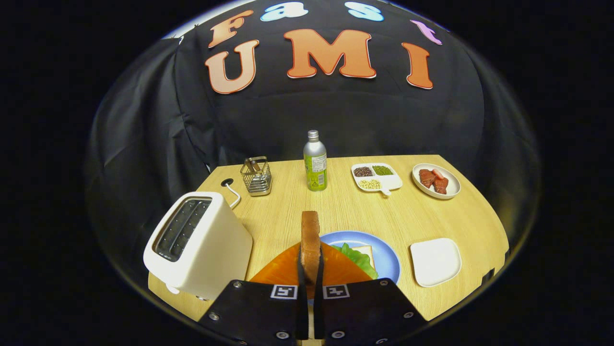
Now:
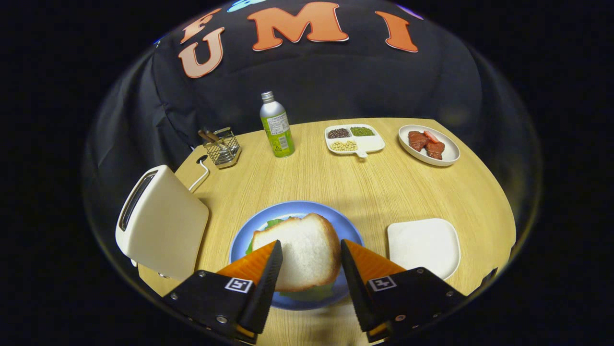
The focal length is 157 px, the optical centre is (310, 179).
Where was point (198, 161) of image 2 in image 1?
[224, 184]
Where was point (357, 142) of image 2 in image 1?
[380, 180]
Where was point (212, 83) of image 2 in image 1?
[239, 103]
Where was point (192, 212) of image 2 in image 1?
[240, 239]
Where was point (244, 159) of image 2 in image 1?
[278, 189]
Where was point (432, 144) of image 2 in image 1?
[438, 180]
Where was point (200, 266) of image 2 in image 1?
hidden
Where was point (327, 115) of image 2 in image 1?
[349, 151]
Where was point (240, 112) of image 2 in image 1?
[265, 138]
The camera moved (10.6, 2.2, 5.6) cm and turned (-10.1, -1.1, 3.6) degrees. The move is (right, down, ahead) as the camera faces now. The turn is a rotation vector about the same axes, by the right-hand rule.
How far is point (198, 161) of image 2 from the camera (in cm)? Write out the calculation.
Same point in image 1: (224, 184)
Lens distortion: too large to triangulate
Depth by eye ≈ 49.1 cm
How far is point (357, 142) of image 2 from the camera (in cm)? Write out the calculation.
Same point in image 1: (380, 180)
Lens distortion: too large to triangulate
Depth by eye ≈ 41.5 cm
